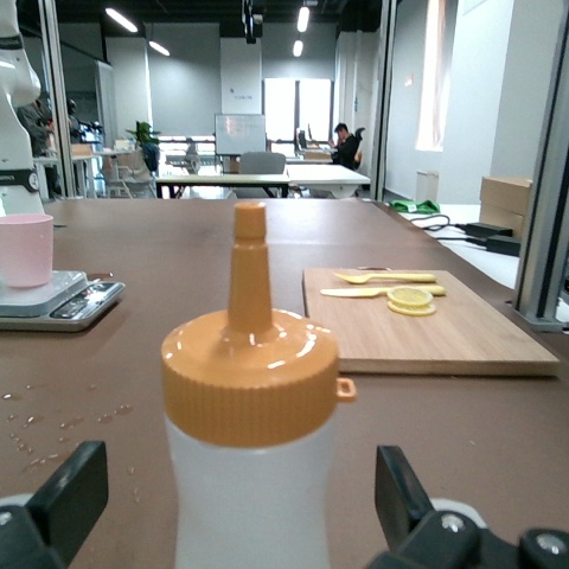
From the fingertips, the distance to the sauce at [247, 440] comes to 0.05 metres.
